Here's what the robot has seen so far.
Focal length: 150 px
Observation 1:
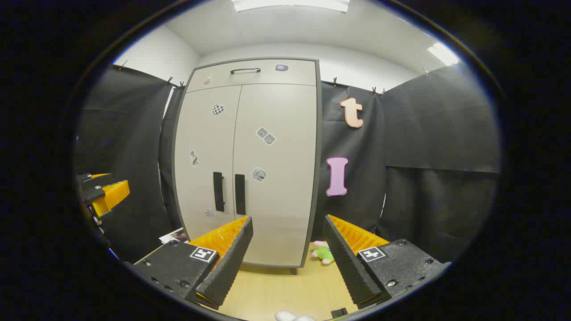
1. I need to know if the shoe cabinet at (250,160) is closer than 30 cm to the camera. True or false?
False
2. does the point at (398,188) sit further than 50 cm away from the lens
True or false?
True
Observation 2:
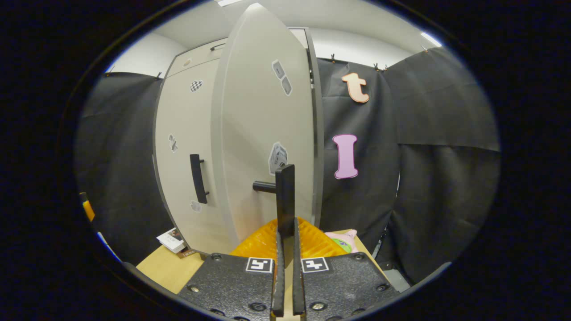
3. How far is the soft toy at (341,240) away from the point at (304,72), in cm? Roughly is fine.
79
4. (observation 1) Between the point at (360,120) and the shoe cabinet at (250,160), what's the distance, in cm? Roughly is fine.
100
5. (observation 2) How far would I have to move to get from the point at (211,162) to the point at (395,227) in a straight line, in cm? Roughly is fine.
136
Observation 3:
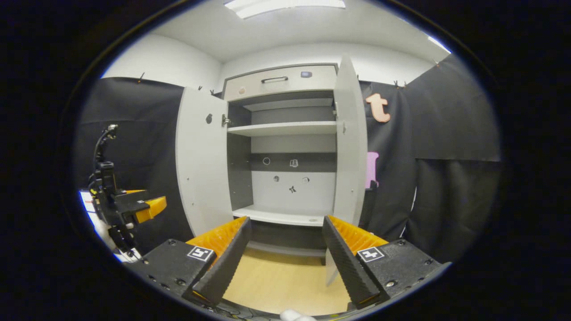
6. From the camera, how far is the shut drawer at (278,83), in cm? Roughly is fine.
51
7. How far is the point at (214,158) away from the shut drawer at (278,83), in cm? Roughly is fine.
45
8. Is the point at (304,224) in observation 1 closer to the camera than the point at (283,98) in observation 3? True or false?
True
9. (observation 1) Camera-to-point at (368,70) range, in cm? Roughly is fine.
102
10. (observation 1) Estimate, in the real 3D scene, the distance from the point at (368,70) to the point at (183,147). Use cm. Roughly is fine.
176
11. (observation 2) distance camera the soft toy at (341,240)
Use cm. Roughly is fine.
58
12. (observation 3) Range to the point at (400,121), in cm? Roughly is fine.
87
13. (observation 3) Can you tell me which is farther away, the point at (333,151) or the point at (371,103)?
point at (371,103)
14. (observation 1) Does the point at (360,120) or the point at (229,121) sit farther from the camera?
point at (360,120)
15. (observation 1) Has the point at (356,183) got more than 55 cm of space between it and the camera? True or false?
True
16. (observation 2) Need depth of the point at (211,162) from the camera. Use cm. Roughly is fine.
34
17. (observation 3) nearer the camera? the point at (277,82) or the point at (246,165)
point at (277,82)
